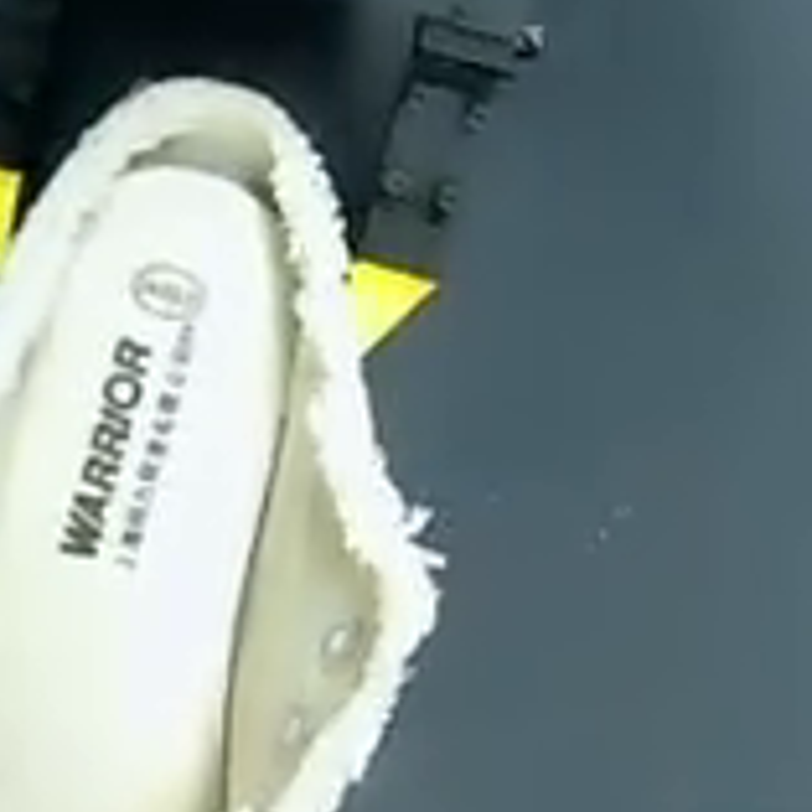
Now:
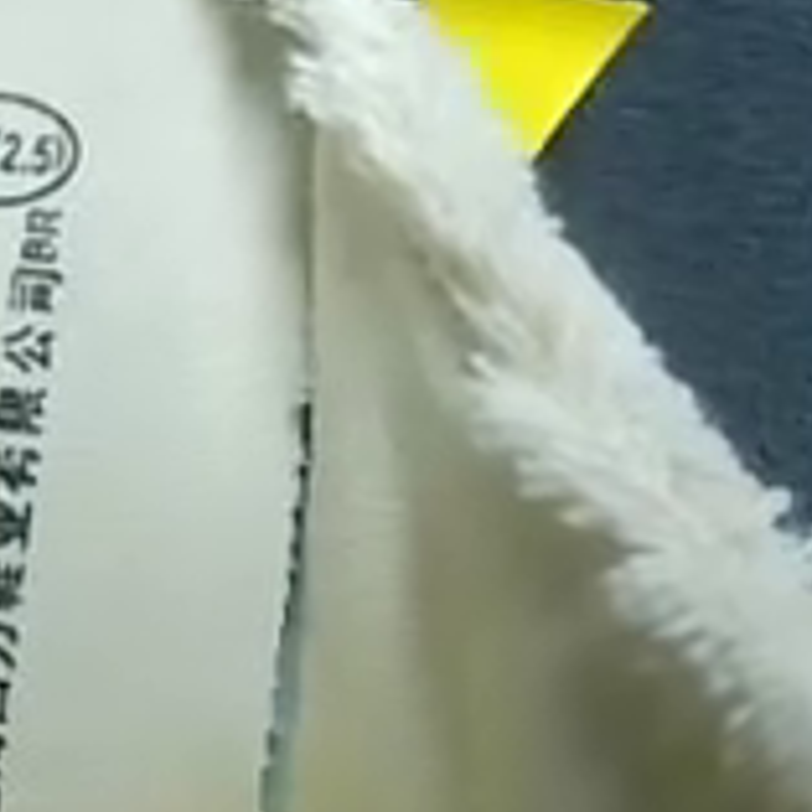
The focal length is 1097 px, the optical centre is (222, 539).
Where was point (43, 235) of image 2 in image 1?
[187, 333]
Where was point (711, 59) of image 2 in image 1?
[474, 279]
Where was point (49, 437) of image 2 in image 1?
[185, 422]
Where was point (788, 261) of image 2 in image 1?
[494, 376]
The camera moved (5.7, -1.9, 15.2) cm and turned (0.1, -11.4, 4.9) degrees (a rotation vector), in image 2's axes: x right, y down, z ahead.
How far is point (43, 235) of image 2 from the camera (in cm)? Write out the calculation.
Same point in image 1: (187, 333)
Lens distortion: too large to triangulate
Estimated depth ~ 10.4 cm
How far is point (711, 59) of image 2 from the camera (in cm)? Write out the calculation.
Same point in image 1: (474, 279)
Lens distortion: too large to triangulate
Estimated depth ~ 11.7 cm
